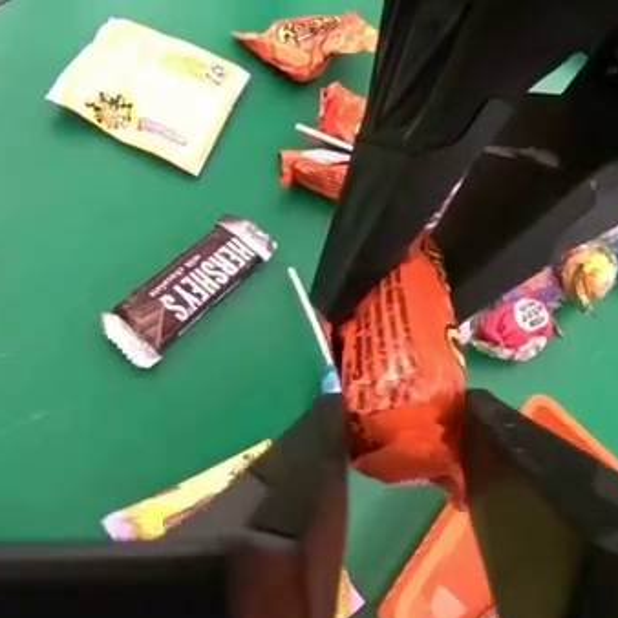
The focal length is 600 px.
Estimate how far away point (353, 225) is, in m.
0.12
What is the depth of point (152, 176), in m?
0.29
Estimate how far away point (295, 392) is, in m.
0.27
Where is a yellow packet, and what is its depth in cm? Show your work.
Position in the image: (145, 83)
Edge pixels: (80, 54), (224, 126)
Apparent span = √((224 − 80)² + (126 − 54)²) = 161 px
Real span ≈ 8.1 cm
Distance = focal length × real span ÷ apparent span = 600 × 8.1 ÷ 161 = 30.2 cm
